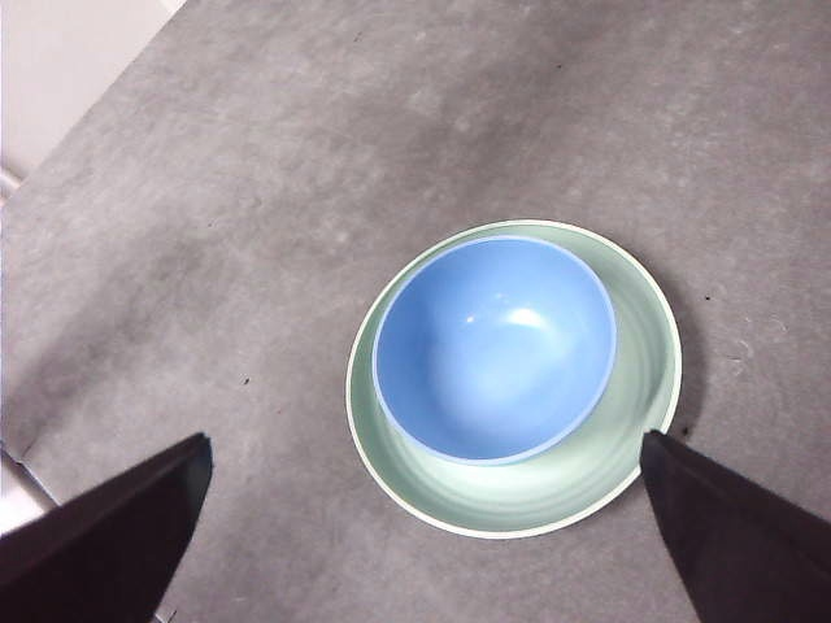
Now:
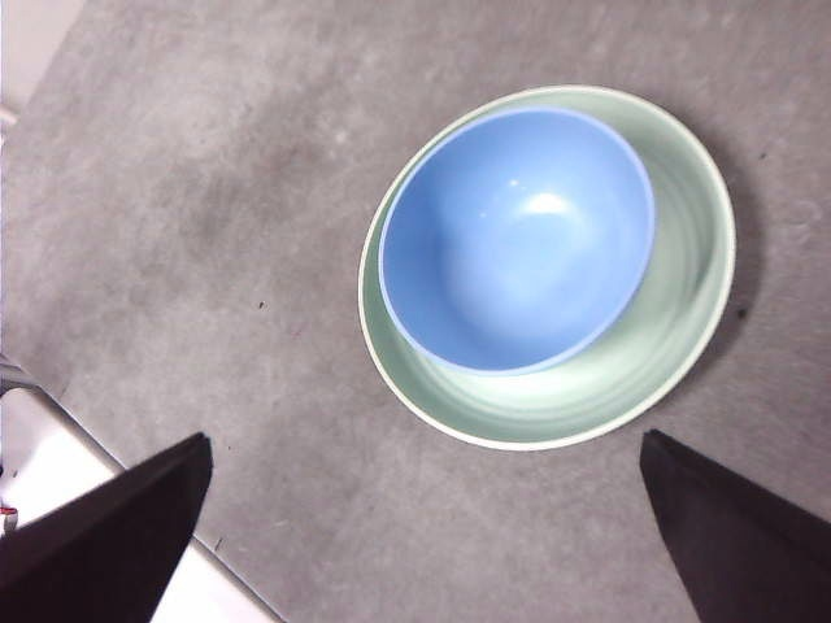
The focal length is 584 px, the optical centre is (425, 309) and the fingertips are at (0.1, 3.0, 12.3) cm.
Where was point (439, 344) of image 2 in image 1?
[420, 431]
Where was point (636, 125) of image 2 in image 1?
[604, 261]
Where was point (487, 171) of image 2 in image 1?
[477, 283]
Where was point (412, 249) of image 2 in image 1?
[403, 342]
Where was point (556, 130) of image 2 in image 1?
[537, 257]
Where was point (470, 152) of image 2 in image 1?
[463, 265]
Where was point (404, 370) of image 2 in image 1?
[382, 454]
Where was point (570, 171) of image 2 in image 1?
[548, 292]
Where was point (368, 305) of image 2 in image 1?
[355, 388]
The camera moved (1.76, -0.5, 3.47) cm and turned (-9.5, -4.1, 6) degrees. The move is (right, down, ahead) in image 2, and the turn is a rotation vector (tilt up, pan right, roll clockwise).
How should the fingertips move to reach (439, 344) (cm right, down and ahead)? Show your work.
Match in image 1: (420, 431)
Lens distortion: small
With the camera's turn undone = (420, 431) rotated by (9.5, 4.1, -6) degrees = (469, 330)
Parallax in x = 469 - 439 = 30 px
Pixels from centre = 469 - 425 = 44 px
Depth = (focal length * move right - pixels from centre * move ahead) / parallax = (584 * 1.76 - 44 * 3.47) / 30 = (1027.84 - 152.68) / 30 = 875.16 / 30 = 29.2 cm
Right of the camera = (x - centre x) * depth / focal length = (439 - 425) * 29.2 / 584 = 0.7 cm
Down from the camera = (y - centre y) * depth / focal length = (344 - 309) * 29.2 / 584 = 1.8 cm
From the fingertips = (right, down, depth) - fingertips = (0.7, 1.8, 29.2) - (0.1, 3.0, 12.3) = (0.6, -1.2, 16.9) cm
Between the fingers? no
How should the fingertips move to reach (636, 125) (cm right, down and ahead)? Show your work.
Match in image 1: (604, 261)
Lens distortion: small, but the point shifts too little to triangulate reliably
Depth: about 30.9 cm
Right of the camera = (x - centre x) * depth / focal length = (636 - 425) * 30.9 / 584 = 11.2 cm
Down from the camera = (y - centre y) * depth / focal length = (125 - 309) * 30.9 / 584 = -9.7 cm
From the fingertips = (right, down, depth) - fingertips = (11.2, -9.7, 30.9) - (0.1, 3.0, 12.3) = (11.1, -12.7, 18.6) cm
Between the fingers? no
